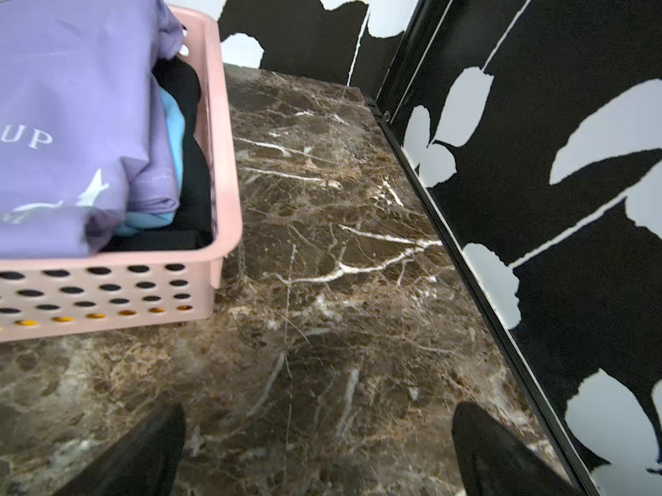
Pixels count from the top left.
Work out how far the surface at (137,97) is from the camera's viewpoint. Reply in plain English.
It's roughly 156 millimetres from the lens.
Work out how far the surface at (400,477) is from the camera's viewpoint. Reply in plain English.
It's roughly 167 millimetres from the lens.
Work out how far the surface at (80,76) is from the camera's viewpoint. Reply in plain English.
It's roughly 154 millimetres from the lens.
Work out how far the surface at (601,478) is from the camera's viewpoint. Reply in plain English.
It's roughly 255 millimetres from the lens.
